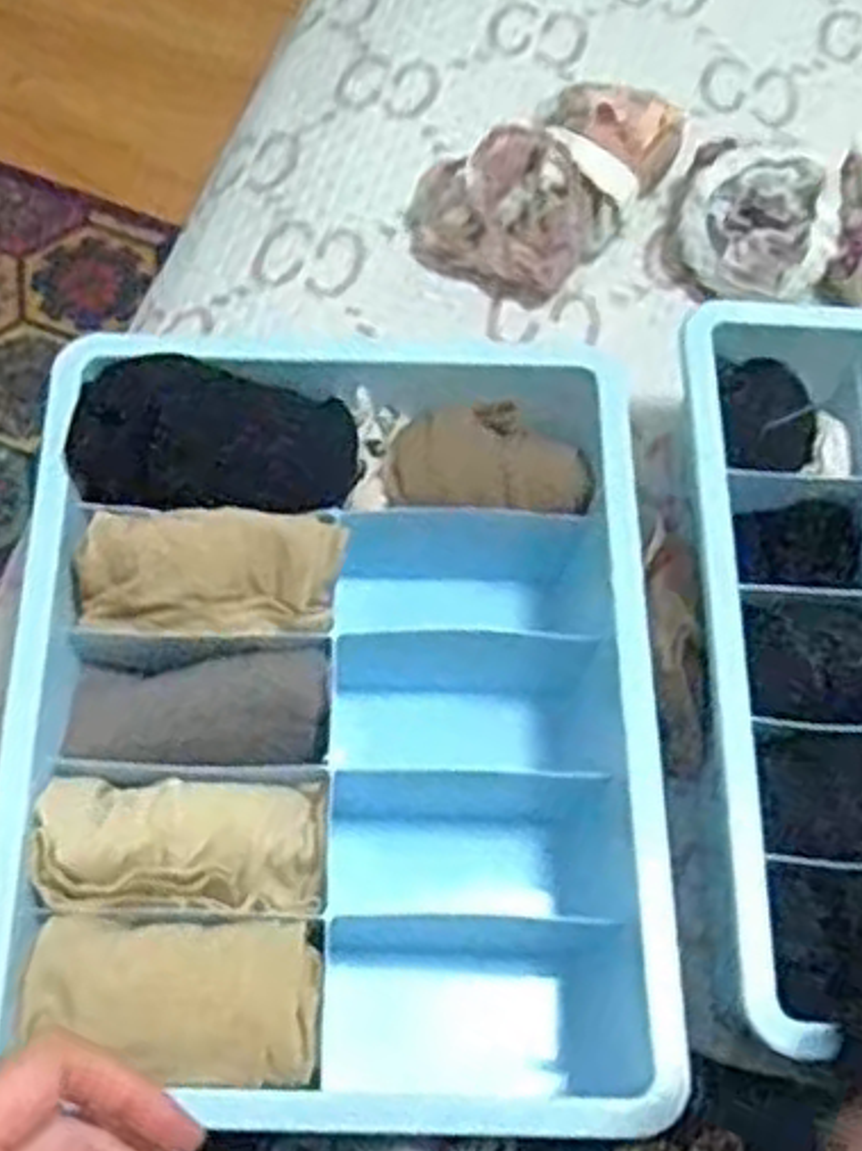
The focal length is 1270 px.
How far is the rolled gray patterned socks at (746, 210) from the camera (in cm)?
62.8
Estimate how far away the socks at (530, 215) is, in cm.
62.0
